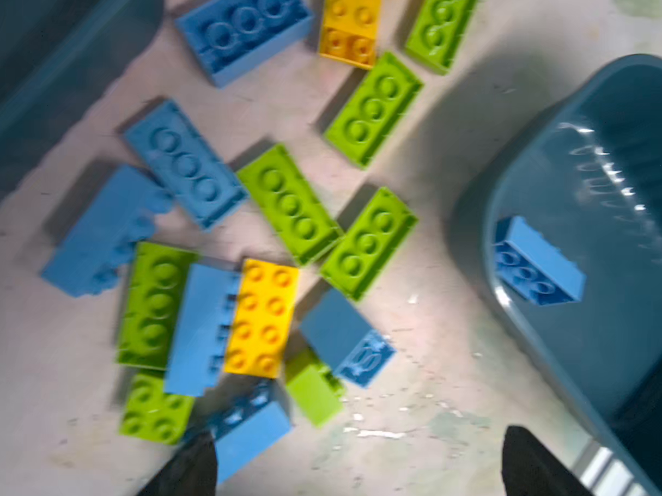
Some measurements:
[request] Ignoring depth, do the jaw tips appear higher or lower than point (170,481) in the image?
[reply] Higher.
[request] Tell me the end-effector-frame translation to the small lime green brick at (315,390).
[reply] Left 2.2 centimeters, then down 7.8 centimeters, then forward 8.5 centimeters.
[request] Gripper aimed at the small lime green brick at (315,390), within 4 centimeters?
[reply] No.
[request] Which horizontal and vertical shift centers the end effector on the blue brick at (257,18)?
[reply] Left 5.2 centimeters, then up 9.5 centimeters.
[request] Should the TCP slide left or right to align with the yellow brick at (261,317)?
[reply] Left.
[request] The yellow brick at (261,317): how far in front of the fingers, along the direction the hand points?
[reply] 11.2 centimeters.
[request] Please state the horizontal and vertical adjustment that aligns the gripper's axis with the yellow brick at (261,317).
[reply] Left 5.6 centimeters, then down 5.2 centimeters.
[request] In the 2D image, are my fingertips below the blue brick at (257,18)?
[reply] Yes.
